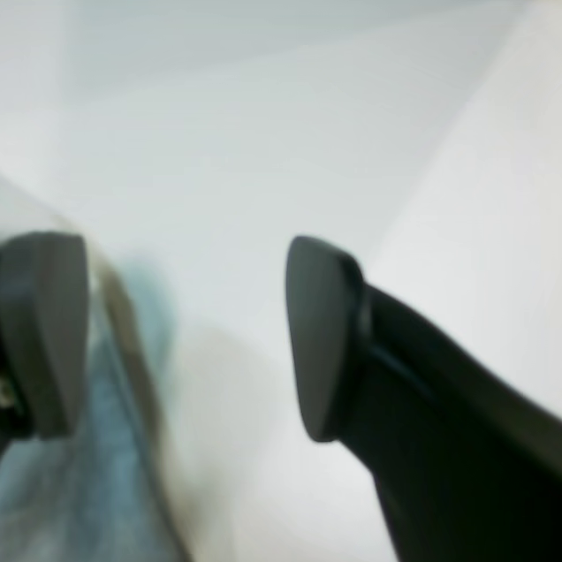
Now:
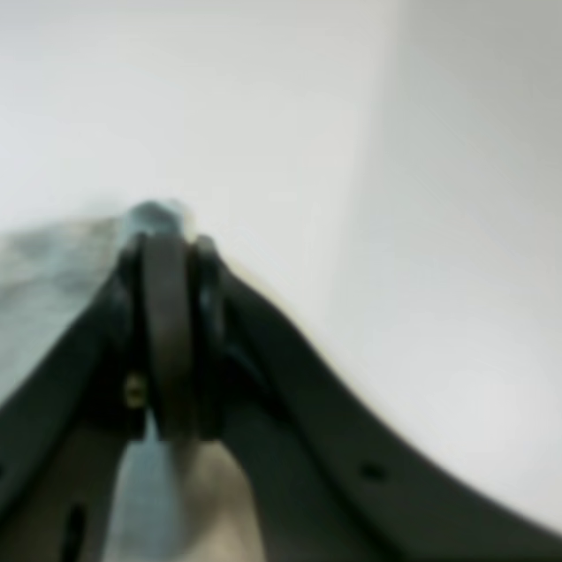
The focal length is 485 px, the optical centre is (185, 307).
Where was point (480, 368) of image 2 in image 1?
[203, 410]
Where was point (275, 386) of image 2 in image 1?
on the gripper
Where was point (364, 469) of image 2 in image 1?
on the gripper
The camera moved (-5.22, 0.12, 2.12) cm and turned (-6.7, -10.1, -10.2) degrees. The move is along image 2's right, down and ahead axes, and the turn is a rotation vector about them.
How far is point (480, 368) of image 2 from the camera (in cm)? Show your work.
In image 1: (203, 410)
Lens distortion: small
Corrected for the turn = (203, 410) rotated by (6.7, 10.1, 10.2) degrees = (275, 363)
Parallax in x = 275 - 480 = -205 px
Pixels from centre = 275 - 185 = 90 px
Depth = (focal length · move right - pixels from centre · move ahead) / parallax = (485 · (-5.22) - 90 · 2.12) / (-205) = (-2531.7 - 190.8) / (-205) = -2722.5 / (-205) = 13.3 cm
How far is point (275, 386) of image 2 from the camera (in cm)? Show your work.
In image 1: it moves with the camera, so can't triangulate
Depth ≈ 7.3 cm
